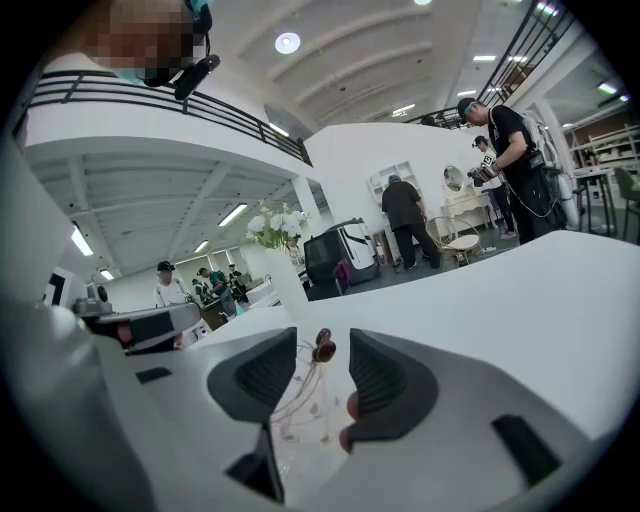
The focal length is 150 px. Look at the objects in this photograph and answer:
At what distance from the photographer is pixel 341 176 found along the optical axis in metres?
3.555

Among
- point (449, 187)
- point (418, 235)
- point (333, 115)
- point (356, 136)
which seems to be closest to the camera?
point (418, 235)

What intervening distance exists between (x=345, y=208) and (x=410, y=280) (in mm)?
2401

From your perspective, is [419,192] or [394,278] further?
[419,192]

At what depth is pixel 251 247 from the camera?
23.143ft

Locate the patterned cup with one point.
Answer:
(299, 410)

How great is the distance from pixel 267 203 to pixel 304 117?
4.188 meters

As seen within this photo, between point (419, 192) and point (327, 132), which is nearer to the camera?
point (419, 192)

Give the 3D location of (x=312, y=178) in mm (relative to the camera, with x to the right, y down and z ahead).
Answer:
(-231, -1915, 3555)

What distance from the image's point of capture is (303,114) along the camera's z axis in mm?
4805

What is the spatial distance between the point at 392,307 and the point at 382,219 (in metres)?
3.413

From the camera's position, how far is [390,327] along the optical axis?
239mm

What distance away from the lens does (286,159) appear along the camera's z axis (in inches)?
110.40

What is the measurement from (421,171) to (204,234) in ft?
21.495

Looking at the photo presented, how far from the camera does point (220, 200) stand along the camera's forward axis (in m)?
2.916

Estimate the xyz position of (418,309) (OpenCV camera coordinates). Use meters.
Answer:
(0.182, 0.104, 0.246)

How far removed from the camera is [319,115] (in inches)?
215.18

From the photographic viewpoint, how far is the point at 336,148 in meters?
3.432
